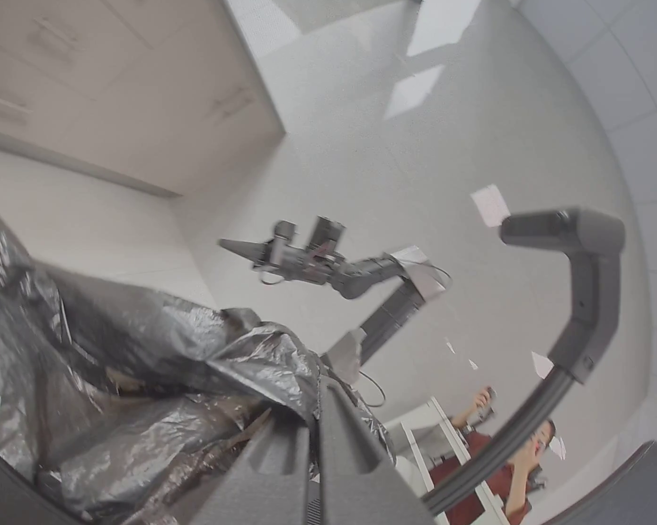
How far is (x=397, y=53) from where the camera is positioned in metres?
1.14

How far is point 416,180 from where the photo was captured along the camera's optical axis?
1.18m

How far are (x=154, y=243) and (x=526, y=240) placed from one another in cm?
126.6

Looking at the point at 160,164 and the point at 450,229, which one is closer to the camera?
the point at 160,164

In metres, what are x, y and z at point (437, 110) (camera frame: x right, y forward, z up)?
(0.612, 1.153, 0.824)

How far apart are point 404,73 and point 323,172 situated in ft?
2.55

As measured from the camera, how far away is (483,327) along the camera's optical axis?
120.7 centimetres

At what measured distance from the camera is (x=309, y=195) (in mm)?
1202

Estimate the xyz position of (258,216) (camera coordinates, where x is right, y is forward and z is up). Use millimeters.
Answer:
(-361, 1217, 236)

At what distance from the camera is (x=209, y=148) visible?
3.208ft

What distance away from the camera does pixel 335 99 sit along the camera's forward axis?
117.0cm

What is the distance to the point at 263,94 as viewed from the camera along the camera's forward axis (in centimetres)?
83.8

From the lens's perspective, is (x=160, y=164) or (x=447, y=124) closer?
(x=160, y=164)

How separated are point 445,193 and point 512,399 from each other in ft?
4.42

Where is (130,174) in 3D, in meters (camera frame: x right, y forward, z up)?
(-0.829, 0.801, 0.370)

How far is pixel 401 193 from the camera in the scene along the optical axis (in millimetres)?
1186

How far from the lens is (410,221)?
46.92 inches

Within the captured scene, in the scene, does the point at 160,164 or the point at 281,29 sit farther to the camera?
the point at 281,29

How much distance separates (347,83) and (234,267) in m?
1.19

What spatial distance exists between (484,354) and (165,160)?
188.1cm

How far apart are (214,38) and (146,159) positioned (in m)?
0.56
